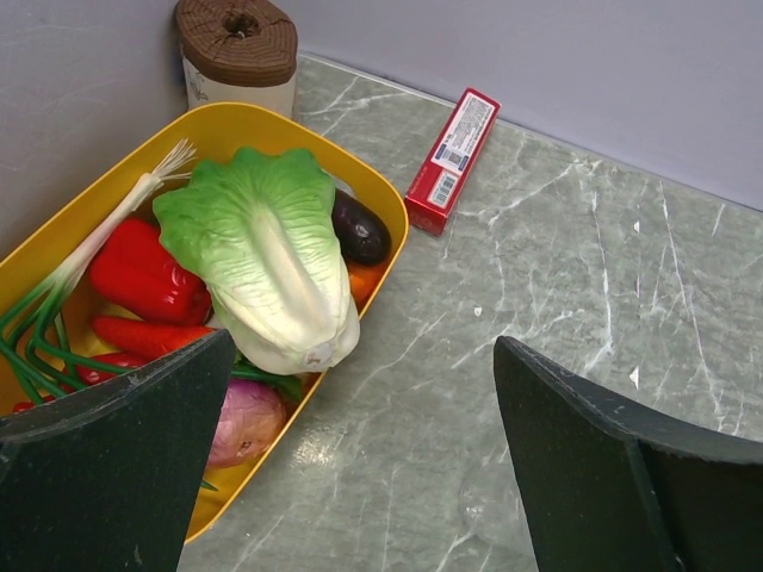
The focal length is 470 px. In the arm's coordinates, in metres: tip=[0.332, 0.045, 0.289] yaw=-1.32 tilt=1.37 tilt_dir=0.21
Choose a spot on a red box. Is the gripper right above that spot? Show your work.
Red box: at (433, 193)
Where the gripper would land: (309, 461)
Error right in the picture ≈ 0.101 m
Error up in the picture ≈ 0.258 m
Picture right, in the arm's axes = (cos(yaw), sin(yaw)) = (cos(-1.32), sin(-1.32)) = (0.248, -0.969)
Picture up, in the arm's axes = (-sin(yaw), cos(yaw)) = (0.969, 0.248)
Move = error right * picture right + error up * picture up = 0.101 * (0.248, -0.969) + 0.258 * (0.969, 0.248) = (0.275, -0.034) m
New position = tip + move = (0.332, 0.045) + (0.275, -0.034) = (0.607, 0.011) m
Length of the move = sqrt(0.275^2 + (-0.034)^2) = 0.277 m
Lined up (within 0.02 m)? 0.277 >= 0.02, so no
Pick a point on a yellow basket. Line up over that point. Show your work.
Yellow basket: at (218, 128)
Where the gripper would land: (309, 461)
Error right in the picture ≈ -0.104 m
Error up in the picture ≈ 0.246 m
Picture right, in the arm's axes = (cos(yaw), sin(yaw)) = (cos(-1.32), sin(-1.32)) = (0.248, -0.969)
Picture up, in the arm's axes = (-sin(yaw), cos(yaw)) = (0.969, 0.248)
Move = error right * picture right + error up * picture up = -0.104 * (0.248, -0.969) + 0.246 * (0.969, 0.248) = (0.213, 0.162) m
New position = tip + move = (0.332, 0.045) + (0.213, 0.162) = (0.545, 0.207) m
Length of the move = sqrt(0.213^2 + 0.162^2) = 0.268 m
Lined up already (within 0.02 m)? 0.268 >= 0.02, so no
